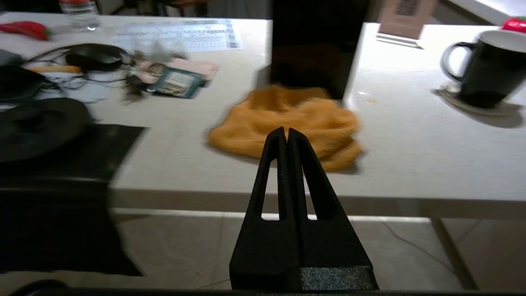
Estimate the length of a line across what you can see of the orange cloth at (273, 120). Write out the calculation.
Physical size ~ 17.1 cm
Opposite edges: (229, 112), (352, 134)
Size in the image = sqrt((352 - 229)**2 + (134 - 112)**2) = 125 px
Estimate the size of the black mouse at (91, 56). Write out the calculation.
Physical size ~ 10.2 cm
Opposite edges: (65, 56), (122, 57)
Size in the image = sqrt((122 - 65)**2 + (57 - 56)**2) = 57 px
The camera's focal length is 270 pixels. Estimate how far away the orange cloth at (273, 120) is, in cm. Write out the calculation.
Distance = focal length * physical size / size in the image = 270 * 17.1 / 125 = 36.9 cm
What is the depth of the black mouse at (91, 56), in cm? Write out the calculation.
Distance = focal length * physical size / size in the image = 270 * 10.2 / 57 = 48.3 cm
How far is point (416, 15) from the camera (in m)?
0.615
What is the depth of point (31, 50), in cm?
57.4
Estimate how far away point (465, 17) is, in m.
1.058
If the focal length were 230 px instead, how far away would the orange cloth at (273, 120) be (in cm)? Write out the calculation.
Distance = focal length * physical size / size in the image = 230 * 17.1 / 125 = 31.5 cm
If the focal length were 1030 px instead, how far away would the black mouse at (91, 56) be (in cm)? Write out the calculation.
Distance = focal length * physical size / size in the image = 1030 * 10.2 / 57 = 184.3 cm
